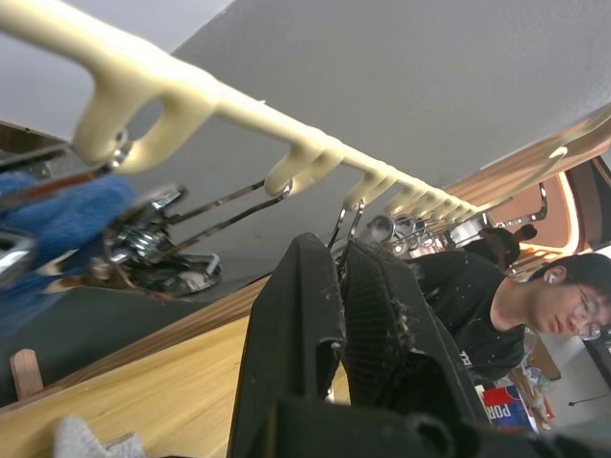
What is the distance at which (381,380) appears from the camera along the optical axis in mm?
65

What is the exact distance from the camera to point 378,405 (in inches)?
2.53

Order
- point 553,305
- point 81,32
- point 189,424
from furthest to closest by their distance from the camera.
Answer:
point 553,305 > point 189,424 > point 81,32

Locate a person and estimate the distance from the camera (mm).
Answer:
(496, 296), 950 mm

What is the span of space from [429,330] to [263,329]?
0.03 m

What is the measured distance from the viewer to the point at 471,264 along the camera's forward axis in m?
0.96

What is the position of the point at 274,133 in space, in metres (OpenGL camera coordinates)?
(-0.007, 0.021, -0.083)

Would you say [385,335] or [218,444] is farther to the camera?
[218,444]

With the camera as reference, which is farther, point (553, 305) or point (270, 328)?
point (553, 305)

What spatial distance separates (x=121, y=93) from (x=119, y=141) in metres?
0.01

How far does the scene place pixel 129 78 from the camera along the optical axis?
60 mm

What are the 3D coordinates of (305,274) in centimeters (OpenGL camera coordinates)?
(0.0, -0.9, -7.3)

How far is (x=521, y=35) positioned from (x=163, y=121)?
20.33 inches

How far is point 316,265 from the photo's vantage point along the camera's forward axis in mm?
76

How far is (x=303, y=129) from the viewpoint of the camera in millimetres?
88

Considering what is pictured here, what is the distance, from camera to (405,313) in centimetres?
6.7

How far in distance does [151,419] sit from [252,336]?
0.29 meters

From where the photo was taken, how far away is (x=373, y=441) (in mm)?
47
